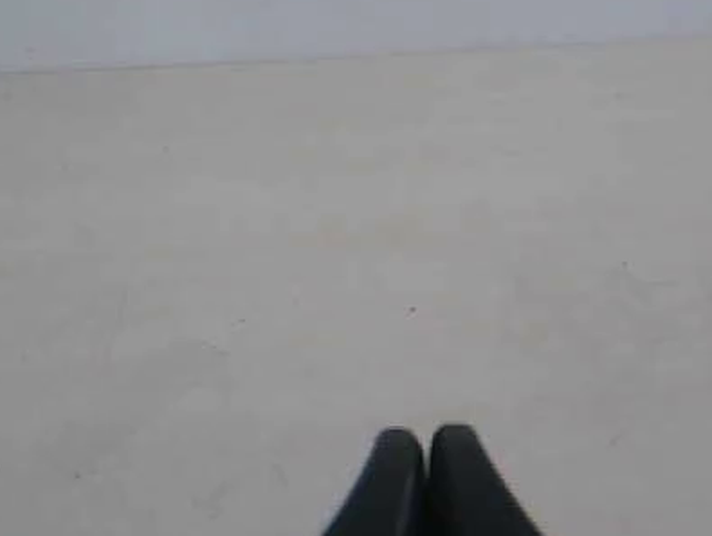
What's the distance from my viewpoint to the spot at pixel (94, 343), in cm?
42.4 centimeters

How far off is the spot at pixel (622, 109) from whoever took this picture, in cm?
60.9 centimeters

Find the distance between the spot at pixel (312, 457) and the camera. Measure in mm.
361 millimeters

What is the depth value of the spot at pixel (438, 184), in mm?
531 millimeters

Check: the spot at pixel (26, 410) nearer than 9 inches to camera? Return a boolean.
False

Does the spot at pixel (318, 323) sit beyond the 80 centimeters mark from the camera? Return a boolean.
False

